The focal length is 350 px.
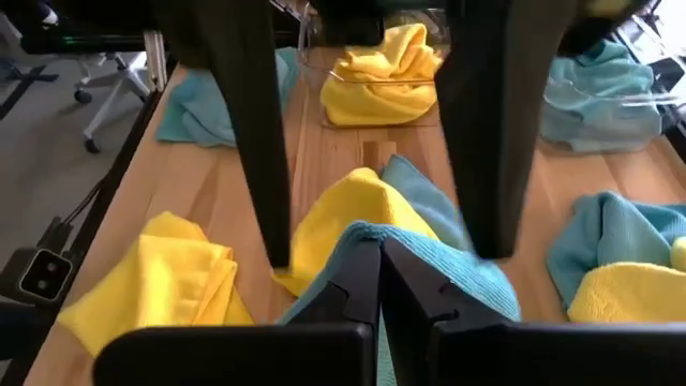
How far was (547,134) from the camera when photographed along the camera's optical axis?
462mm

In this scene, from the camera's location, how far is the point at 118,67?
1.82 meters

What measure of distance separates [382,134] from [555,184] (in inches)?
9.00

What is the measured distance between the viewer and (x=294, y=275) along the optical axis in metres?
0.33

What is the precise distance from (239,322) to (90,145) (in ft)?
5.70

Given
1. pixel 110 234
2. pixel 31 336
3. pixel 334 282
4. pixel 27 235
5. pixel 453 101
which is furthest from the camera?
pixel 27 235

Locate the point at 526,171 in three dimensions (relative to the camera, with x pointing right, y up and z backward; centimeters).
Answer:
(3.9, 0.5, -7.6)

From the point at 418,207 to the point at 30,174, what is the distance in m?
1.97

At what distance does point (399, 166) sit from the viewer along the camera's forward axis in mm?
404

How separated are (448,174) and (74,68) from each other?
248.7 cm

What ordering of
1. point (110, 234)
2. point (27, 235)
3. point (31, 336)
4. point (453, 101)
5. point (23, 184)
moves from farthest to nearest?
point (23, 184)
point (27, 235)
point (110, 234)
point (31, 336)
point (453, 101)

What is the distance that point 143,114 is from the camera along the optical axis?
52.5 centimetres

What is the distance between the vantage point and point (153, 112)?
0.53 metres

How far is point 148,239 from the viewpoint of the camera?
0.36 meters

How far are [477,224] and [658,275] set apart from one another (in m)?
0.31

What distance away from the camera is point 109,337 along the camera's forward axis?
31.9 cm

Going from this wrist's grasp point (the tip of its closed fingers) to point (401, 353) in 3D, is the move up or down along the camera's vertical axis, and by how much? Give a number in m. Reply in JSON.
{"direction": "down", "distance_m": 0.018}

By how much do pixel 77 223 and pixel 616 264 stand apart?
57.2 cm

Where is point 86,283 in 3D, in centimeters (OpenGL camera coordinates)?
(-28.5, -9.8, -37.2)

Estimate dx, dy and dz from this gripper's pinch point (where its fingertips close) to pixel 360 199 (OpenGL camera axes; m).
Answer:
(0.000, 0.012, -0.246)

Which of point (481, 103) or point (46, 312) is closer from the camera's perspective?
point (481, 103)

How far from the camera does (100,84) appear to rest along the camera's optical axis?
1.85 m

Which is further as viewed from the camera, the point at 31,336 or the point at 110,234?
the point at 110,234

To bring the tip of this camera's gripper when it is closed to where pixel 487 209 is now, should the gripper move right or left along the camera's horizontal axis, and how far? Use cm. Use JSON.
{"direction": "right", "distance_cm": 2.0}

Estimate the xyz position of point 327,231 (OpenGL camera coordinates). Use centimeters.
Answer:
(-2.3, -3.9, -35.8)

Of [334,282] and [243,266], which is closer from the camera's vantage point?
[334,282]

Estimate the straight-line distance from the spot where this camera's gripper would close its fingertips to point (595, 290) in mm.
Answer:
291
